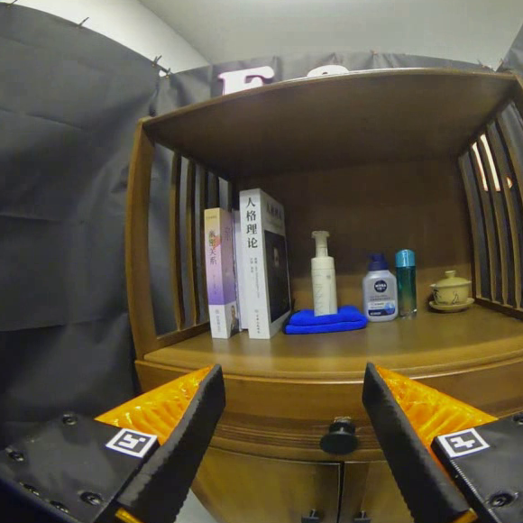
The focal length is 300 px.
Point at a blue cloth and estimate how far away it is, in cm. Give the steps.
Location: (348, 320)
Edge pixels: (287, 323), (364, 316)
Size in pixels = sqrt((364 - 287)^2 + (323 - 316)^2) = 77 px
True size ≈ 11.3 cm
Distance from the camera = focal length * true size / size in pixels = 300 * 11.3 / 77 = 44.0 cm
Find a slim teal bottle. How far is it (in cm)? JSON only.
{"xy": [404, 257], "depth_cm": 45.3}
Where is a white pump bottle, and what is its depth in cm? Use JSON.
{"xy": [324, 261], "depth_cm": 44.0}
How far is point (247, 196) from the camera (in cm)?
40.6
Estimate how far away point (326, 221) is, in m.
0.540
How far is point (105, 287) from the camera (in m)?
0.735
